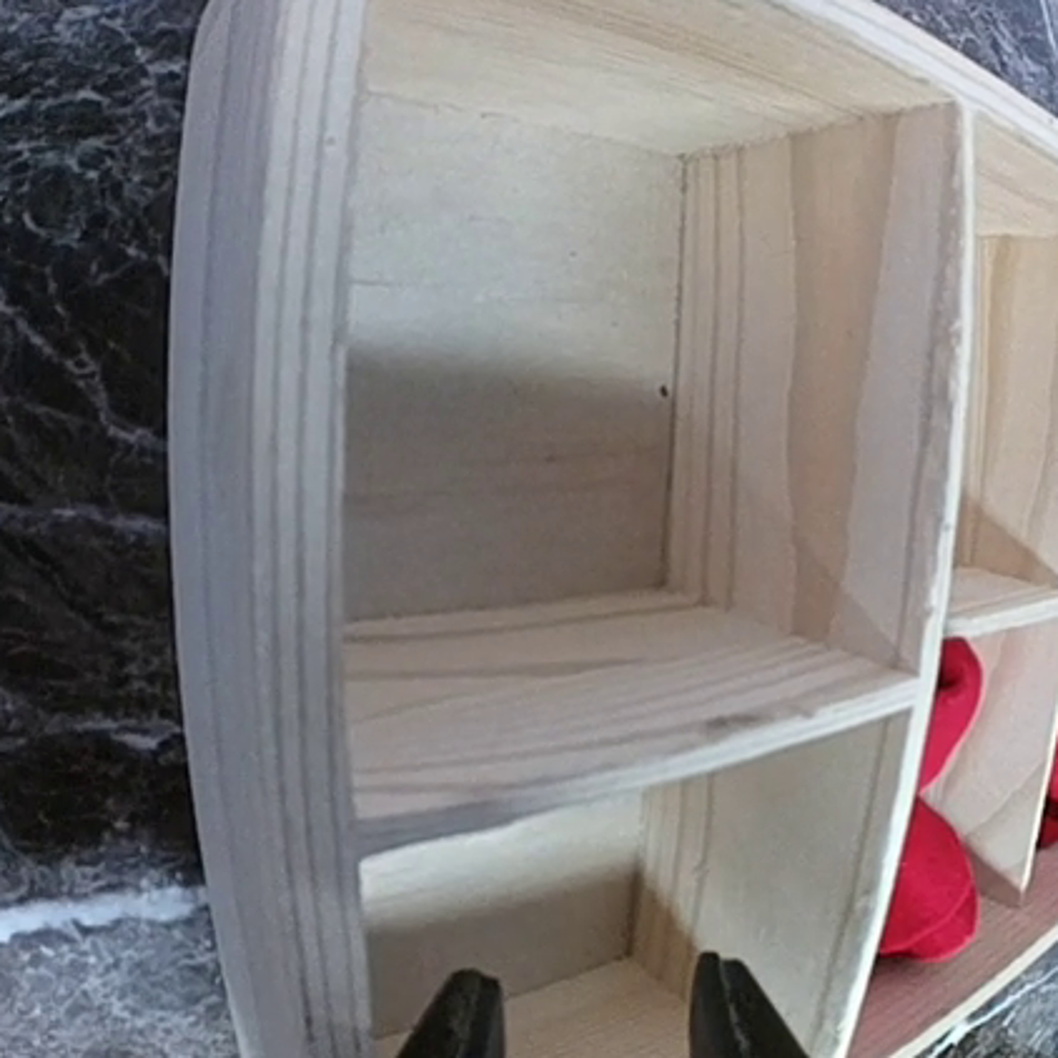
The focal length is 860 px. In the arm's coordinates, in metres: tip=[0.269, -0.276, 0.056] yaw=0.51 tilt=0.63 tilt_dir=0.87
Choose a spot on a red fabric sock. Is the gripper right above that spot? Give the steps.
Red fabric sock: pixel (931, 923)
Spot straight below the gripper: (429, 832)
Gap right in the picture ≈ 0.073 m
Gap up in the picture ≈ -0.027 m
Picture right, in the arm's axes = (cos(yaw), sin(yaw)) = (cos(0.51), sin(0.51)) = (0.873, 0.488)
Picture up, in the arm's axes = (-sin(yaw), cos(yaw)) = (-0.488, 0.873)
Move = gap right × picture right + gap up × picture up = 0.073 × (0.873, 0.488) + (-0.027) × (-0.488, 0.873) = (0.077, 0.012) m
New position = tip + move = (0.269, -0.276) + (0.077, 0.012) = (0.346, -0.264) m
Length of the move = √(0.077² + 0.012²) = 0.078 m
Lined up (within 0.02 m)? 0.078 ≥ 0.02, so no
